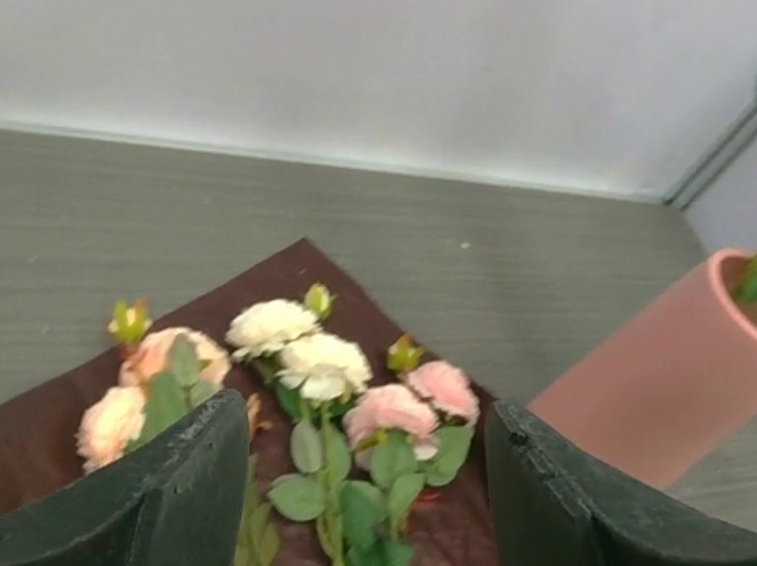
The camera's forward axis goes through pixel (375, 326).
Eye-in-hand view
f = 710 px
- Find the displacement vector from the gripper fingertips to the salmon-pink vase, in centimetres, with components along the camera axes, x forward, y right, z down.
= (28.7, 19.8, 0.9)
